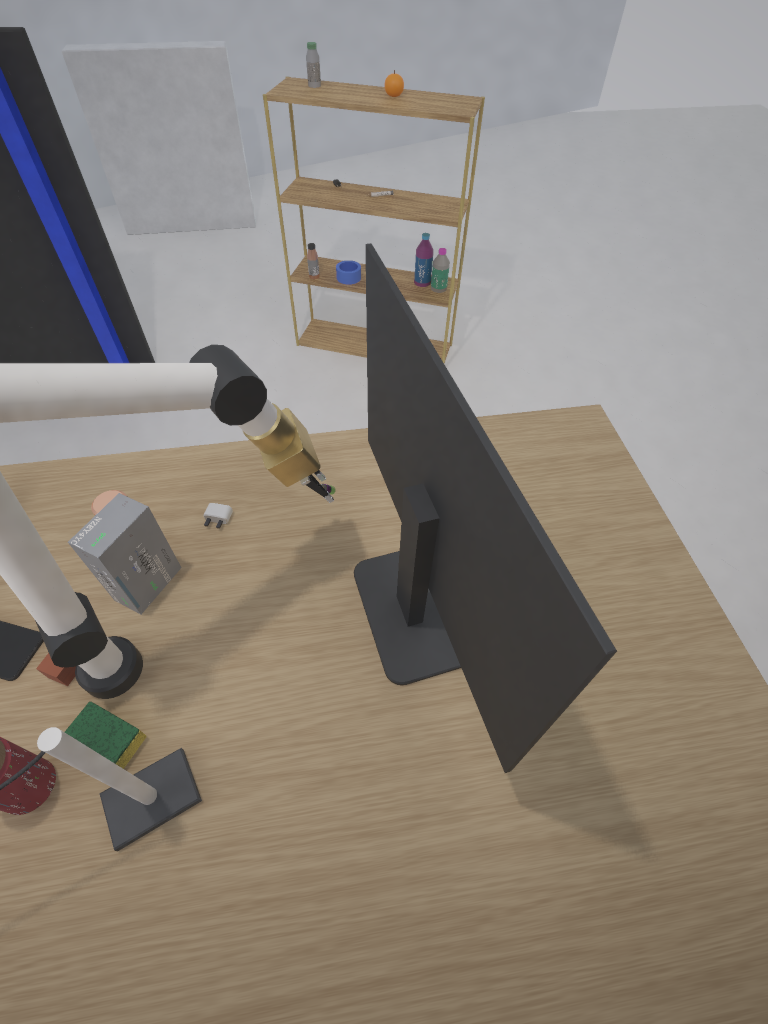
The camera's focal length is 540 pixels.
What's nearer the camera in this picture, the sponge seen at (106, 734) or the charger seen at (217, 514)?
the sponge
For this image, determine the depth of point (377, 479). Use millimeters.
1027 mm
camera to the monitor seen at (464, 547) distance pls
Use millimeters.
566 mm
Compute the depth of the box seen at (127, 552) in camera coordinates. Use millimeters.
766 mm
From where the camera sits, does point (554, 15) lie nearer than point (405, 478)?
no
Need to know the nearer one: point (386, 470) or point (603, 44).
point (386, 470)
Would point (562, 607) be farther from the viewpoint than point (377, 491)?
no
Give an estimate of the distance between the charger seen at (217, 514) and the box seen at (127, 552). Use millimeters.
200 mm
